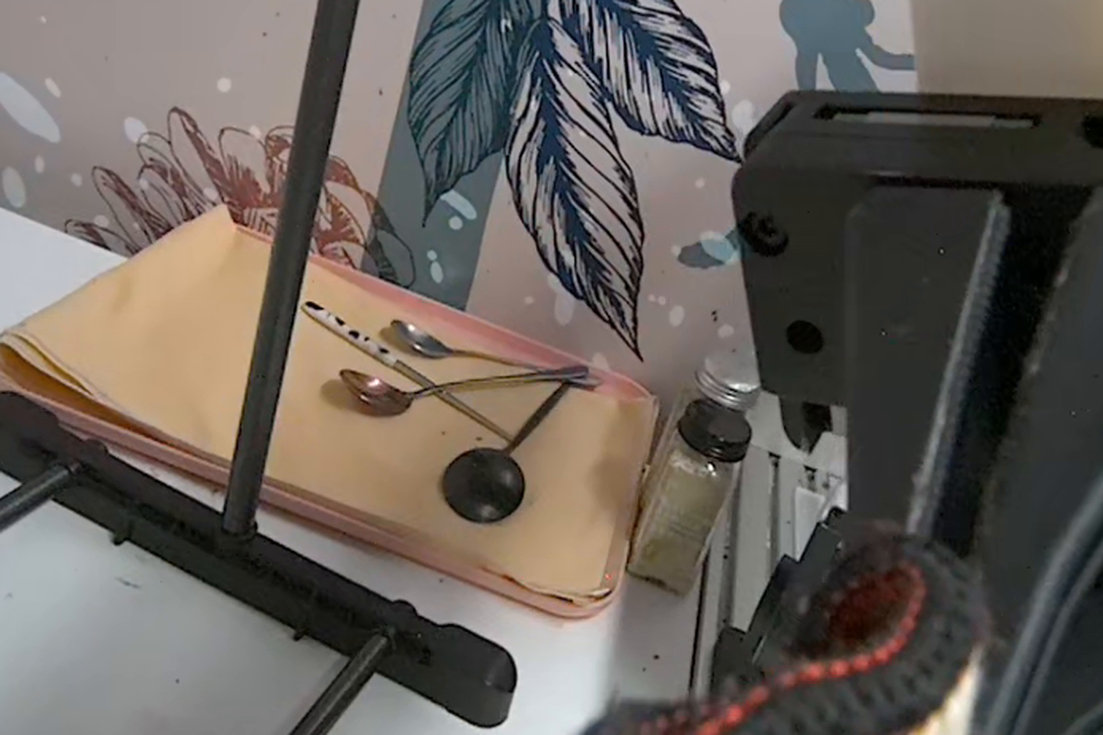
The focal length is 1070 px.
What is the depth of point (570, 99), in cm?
75.9
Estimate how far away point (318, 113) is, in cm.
44.7
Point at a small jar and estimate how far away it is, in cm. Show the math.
Location: (694, 470)
Opposite edges: (649, 581), (720, 403)
Size in the image = sqrt((720 - 649)^2 + (581 - 403)^2) = 192 px
Actual size ≈ 11.2 cm
Distance from the camera = focal length * actual size / size in the image = 1070 * 11.2 / 192 = 62.4 cm
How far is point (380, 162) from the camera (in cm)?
79.8
